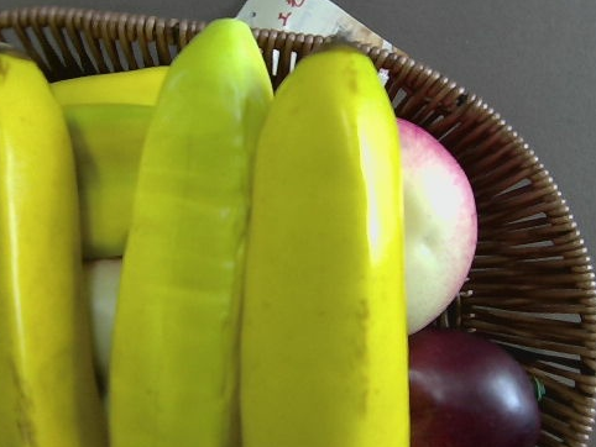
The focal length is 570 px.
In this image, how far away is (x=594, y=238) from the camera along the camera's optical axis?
24.8 centimetres

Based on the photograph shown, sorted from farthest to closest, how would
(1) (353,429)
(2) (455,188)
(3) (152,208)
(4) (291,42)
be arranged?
(4) (291,42)
(2) (455,188)
(3) (152,208)
(1) (353,429)

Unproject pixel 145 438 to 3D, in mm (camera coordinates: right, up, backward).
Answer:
(-38, -54, -147)

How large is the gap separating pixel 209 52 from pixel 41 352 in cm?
8.9

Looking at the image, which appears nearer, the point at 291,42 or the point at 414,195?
the point at 414,195

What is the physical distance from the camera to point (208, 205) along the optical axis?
147 mm

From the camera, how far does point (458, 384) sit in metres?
0.186

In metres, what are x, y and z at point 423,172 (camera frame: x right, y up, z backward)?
(0.038, 0.016, -0.171)

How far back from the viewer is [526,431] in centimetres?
19.2

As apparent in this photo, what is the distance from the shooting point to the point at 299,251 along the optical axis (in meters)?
0.133

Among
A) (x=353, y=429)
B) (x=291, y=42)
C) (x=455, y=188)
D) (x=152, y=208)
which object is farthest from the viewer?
(x=291, y=42)

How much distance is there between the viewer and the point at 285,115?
14.1 cm

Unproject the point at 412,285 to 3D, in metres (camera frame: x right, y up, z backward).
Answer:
(0.034, -0.019, -0.170)

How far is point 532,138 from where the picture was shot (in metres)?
0.247

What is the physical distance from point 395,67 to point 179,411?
0.136 metres

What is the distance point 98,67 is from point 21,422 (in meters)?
0.135

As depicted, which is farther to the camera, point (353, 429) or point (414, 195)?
point (414, 195)

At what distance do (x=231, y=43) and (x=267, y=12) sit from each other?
0.088 m

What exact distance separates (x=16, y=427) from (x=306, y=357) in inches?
2.79

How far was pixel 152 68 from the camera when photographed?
0.684 ft

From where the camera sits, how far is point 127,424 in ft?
0.488

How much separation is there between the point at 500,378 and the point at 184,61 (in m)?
0.143
